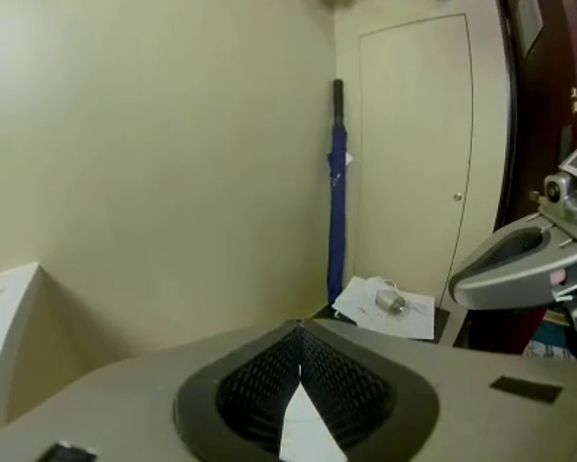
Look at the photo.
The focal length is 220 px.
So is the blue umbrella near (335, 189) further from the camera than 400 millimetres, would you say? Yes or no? yes
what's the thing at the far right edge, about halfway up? It's a grey and silver mechanical part, partly cut off by the edge of the frame.
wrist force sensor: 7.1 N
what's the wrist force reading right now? 7.1 N
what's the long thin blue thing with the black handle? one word Umbrella
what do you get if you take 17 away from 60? 60 minus 17 is 43.
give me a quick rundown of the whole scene It's an indoor corner with plain cream walls and a flush panel door with a small round knob. A closed umbrella stands in the corner, with white paper and a clear container near its base. The gripper's dark textured fingers are at the bottom, and some grey machinery pokes in from the right.
